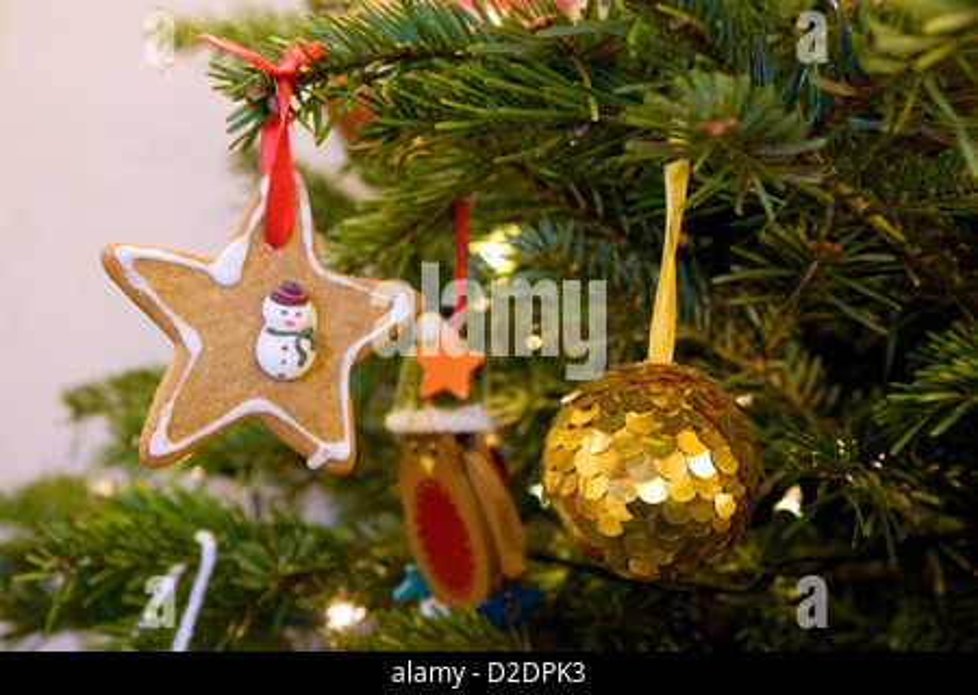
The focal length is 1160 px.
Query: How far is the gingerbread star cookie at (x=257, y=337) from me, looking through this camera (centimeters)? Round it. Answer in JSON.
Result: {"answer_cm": 36}
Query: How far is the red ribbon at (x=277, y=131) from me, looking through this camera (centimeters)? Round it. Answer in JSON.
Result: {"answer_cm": 35}
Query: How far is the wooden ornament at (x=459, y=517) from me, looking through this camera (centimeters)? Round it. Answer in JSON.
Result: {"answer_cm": 42}
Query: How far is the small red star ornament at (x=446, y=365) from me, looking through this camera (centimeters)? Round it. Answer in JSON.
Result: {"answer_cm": 42}
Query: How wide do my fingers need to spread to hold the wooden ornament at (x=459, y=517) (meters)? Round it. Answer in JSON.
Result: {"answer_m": 0.04}
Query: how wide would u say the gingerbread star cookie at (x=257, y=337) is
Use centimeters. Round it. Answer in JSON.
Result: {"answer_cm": 9}
